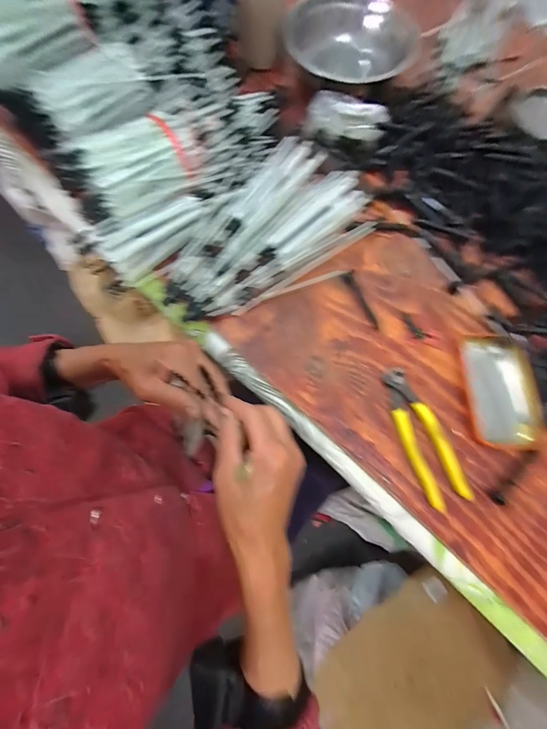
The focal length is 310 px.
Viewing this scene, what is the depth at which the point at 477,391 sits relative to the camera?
0.406 metres

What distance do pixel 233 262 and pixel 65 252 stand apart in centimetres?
73.3

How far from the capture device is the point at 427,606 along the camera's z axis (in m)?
0.716

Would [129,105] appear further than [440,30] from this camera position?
No

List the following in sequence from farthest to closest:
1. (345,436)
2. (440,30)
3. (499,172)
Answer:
(440,30), (499,172), (345,436)

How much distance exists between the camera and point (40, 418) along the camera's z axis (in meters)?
0.252

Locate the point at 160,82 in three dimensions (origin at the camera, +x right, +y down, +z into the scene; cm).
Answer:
(-17.2, -43.1, 47.3)

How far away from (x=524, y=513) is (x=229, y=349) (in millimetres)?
412

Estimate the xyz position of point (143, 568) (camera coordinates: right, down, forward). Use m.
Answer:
(-0.098, 0.155, 0.235)

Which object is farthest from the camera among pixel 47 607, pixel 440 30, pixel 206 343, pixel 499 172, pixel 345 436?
pixel 440 30

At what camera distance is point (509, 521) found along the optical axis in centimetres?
35.9

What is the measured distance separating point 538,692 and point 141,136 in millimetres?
1263

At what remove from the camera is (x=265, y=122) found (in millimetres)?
460

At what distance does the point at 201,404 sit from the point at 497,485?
1.190 ft

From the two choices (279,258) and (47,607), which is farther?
(279,258)

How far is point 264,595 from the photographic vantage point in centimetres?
23.9

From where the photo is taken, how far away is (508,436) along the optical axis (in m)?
0.388

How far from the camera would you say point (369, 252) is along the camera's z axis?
1.513 feet

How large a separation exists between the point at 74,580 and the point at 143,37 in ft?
2.293

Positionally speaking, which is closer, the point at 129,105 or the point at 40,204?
the point at 129,105

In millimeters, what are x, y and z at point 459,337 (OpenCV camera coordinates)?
(255, -37, 424)

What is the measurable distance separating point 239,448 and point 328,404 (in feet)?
0.543

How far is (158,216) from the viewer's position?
423 mm
